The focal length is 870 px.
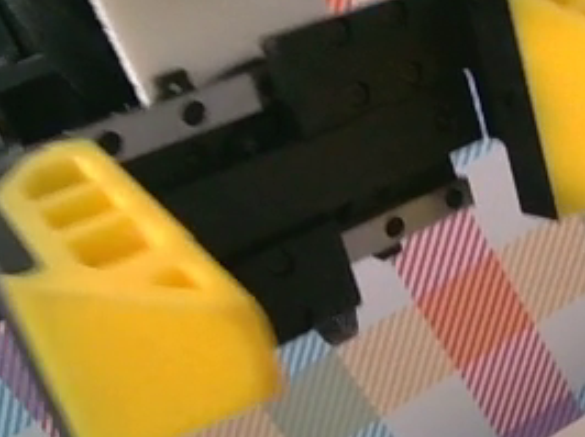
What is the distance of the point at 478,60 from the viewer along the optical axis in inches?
8.37

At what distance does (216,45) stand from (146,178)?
0.035 m

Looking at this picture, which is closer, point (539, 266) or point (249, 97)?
point (249, 97)

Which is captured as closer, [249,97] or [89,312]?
[89,312]

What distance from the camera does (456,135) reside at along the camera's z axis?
0.220 metres

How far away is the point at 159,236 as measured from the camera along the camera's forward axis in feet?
0.447

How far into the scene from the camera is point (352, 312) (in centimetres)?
21.2

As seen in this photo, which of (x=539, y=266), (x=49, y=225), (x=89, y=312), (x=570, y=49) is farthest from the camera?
(x=539, y=266)

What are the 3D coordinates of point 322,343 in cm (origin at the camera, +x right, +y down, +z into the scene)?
(2.9, 11.6, 80.3)

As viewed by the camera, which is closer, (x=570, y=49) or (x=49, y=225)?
(x=49, y=225)

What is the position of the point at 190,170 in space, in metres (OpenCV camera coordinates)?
(-0.023, -0.011, 0.202)

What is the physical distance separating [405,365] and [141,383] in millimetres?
709

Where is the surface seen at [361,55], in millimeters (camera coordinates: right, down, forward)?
(16, -38, 203)

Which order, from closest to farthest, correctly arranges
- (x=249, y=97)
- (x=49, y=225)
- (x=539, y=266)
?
(x=49, y=225), (x=249, y=97), (x=539, y=266)

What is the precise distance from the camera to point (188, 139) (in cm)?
20.0

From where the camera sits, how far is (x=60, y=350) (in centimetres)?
12.8

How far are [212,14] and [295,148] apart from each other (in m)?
0.035

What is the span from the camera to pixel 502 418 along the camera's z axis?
0.834 meters

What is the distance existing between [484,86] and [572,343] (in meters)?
0.665

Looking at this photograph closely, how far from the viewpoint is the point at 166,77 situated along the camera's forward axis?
0.664 ft

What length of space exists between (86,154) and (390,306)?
2.160ft

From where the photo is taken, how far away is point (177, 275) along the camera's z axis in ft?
0.424

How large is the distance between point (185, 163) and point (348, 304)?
51mm
